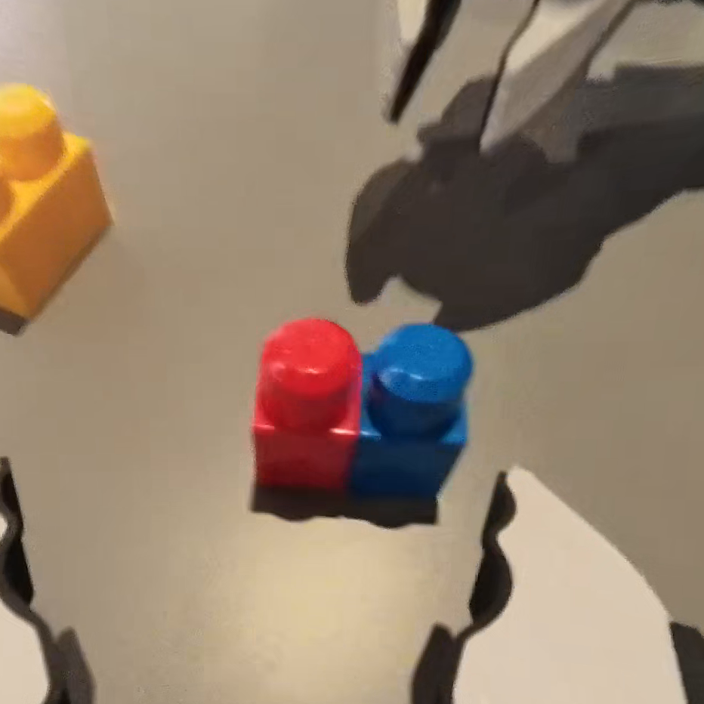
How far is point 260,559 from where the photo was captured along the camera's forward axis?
0.19m

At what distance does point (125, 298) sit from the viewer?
0.26m

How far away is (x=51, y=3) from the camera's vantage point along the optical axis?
0.39 meters

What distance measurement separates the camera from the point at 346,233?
0.29 metres

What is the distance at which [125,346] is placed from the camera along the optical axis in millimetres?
240

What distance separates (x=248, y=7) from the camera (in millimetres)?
392

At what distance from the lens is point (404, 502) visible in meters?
0.21

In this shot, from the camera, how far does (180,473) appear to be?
0.678 feet

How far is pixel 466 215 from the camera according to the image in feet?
0.97
